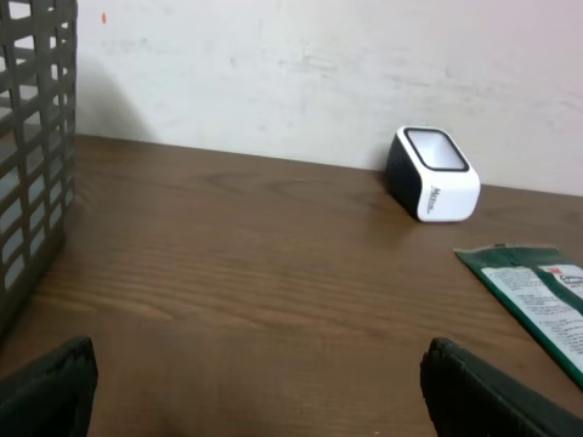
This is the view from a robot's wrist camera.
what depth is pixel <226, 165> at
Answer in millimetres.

It's about 559 millimetres away.

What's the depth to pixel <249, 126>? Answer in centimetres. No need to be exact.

It's 58 centimetres away.

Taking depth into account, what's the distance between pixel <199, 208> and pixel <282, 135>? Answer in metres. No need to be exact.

They're about 0.20 metres apart.

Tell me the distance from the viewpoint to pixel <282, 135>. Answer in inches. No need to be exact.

It's 23 inches away.

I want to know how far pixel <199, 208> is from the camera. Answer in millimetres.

The camera is 453 millimetres from pixel <199, 208>.

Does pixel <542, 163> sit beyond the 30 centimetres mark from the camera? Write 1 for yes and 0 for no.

1

